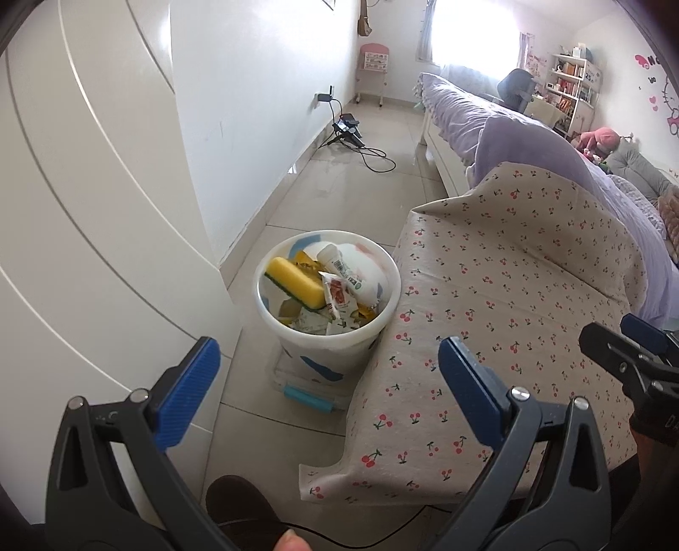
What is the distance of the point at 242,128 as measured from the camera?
59.1 centimetres

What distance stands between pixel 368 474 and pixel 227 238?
63.5 cm

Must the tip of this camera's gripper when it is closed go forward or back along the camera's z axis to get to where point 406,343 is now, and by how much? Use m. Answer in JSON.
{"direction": "forward", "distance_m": 0.127}

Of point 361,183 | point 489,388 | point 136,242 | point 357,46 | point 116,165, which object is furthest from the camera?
point 357,46

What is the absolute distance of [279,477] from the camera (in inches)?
14.94

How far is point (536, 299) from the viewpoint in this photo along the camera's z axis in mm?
305

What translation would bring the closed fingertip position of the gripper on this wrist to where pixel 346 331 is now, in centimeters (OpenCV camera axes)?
(2.5, 5.3, 21.6)

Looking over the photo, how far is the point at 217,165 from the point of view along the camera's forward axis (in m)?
0.538

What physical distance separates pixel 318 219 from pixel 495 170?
0.661 m

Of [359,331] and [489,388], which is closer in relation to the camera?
[489,388]

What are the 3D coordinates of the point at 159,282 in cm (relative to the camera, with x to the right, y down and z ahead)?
(-21.0, 2.0, 27.7)

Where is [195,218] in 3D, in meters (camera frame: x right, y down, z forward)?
(-0.198, -0.071, 0.348)

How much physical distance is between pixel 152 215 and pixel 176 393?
258 mm

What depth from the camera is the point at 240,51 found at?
0.448m

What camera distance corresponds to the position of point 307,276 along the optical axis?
34.9cm

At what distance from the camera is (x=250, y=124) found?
2.074 feet

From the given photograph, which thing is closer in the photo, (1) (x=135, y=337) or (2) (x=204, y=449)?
(1) (x=135, y=337)

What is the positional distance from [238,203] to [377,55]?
2763 millimetres

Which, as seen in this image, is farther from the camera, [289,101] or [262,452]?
[289,101]

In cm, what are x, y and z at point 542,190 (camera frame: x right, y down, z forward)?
(35.1, -12.5, 30.6)

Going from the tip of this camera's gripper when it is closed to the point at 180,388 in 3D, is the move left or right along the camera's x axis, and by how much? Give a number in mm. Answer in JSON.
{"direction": "left", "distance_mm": 48}

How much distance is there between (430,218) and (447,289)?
0.152 metres

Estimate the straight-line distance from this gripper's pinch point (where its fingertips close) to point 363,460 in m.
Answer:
0.143

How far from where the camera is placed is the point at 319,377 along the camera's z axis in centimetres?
39.3

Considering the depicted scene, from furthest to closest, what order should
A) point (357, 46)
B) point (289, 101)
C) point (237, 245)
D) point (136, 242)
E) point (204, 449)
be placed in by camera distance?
1. point (357, 46)
2. point (289, 101)
3. point (237, 245)
4. point (204, 449)
5. point (136, 242)

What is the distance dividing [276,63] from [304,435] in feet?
3.362

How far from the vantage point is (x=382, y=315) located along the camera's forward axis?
285mm
